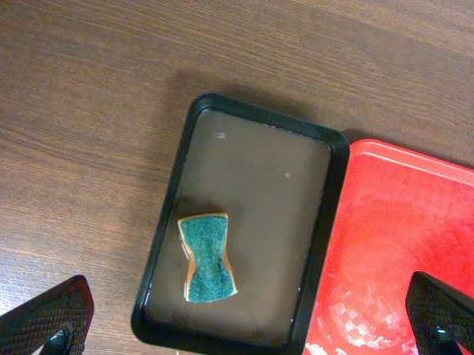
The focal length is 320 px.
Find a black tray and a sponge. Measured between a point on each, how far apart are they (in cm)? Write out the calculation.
Black tray: pixel (251, 177), depth ≈ 38.7 cm
Sponge: pixel (206, 258), depth ≈ 34.8 cm
Offset in the image plane ≈ 10.0 cm
Depth offset = 38.7 - 34.8 = 3.9 cm
Total distance = sqrt(offset in the image plane^2 + depth offset^2) = sqrt(10.0^2 + 3.9^2) = 10.7 cm
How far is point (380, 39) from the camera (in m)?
0.433
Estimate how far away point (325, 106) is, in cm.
41.3
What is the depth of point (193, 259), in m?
0.352
